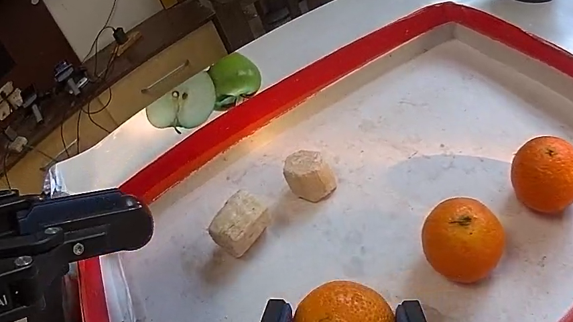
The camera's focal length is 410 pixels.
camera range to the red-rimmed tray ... 24.6 centimetres
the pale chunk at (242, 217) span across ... 3.0 centimetres
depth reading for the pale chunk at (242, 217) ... 19.7 centimetres
